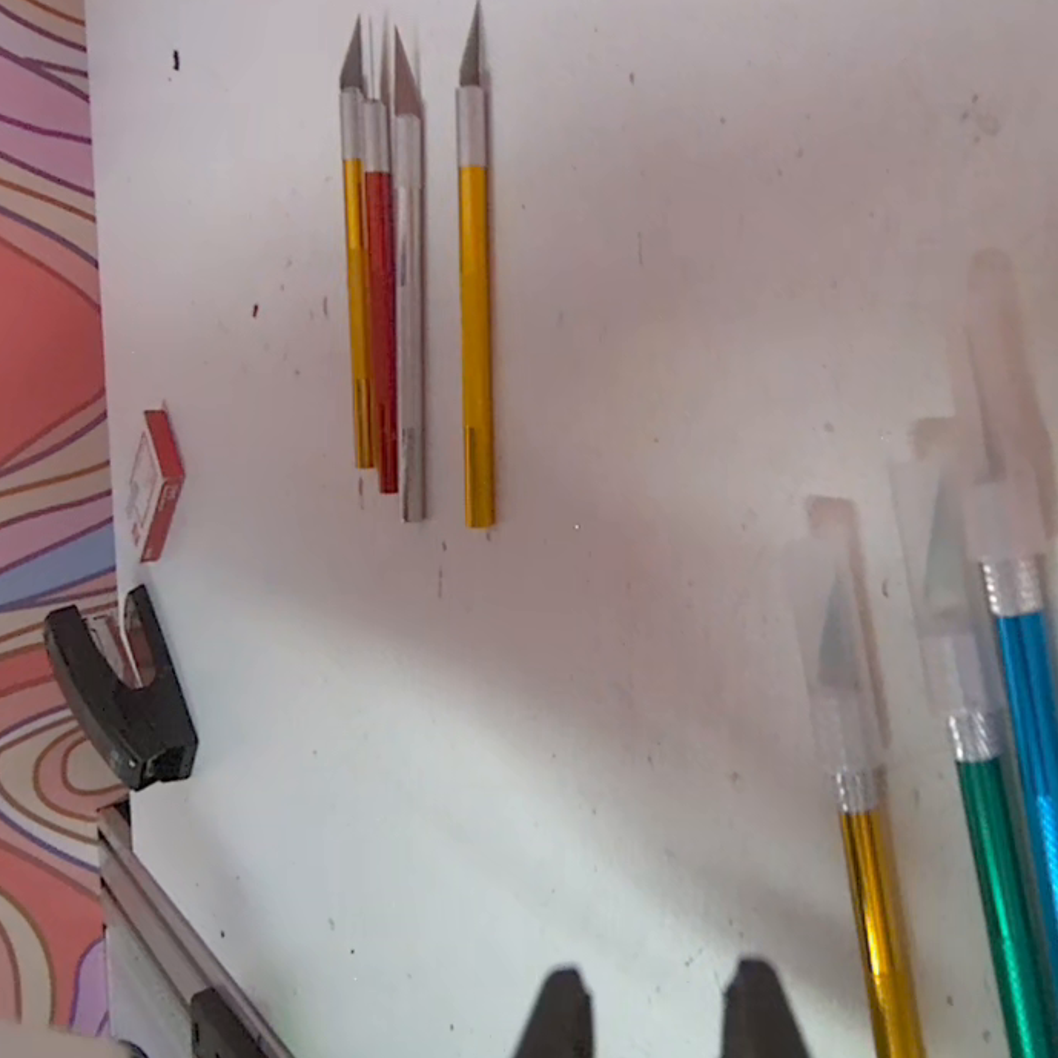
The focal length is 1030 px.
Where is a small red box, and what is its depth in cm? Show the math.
Location: (152, 476)
Edges: (135, 555), (170, 418)
Apparent span = √((170 − 135)² + (555 − 418)²) = 141 px
Real span ≈ 7.3 cm
Depth = focal length × real span ÷ apparent span = 1030 × 7.3 ÷ 141 = 53.3 cm
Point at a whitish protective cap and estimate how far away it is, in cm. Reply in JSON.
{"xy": [817, 565], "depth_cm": 20.6}
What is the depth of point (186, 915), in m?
0.54
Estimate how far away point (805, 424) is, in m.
0.21
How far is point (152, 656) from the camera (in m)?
0.53
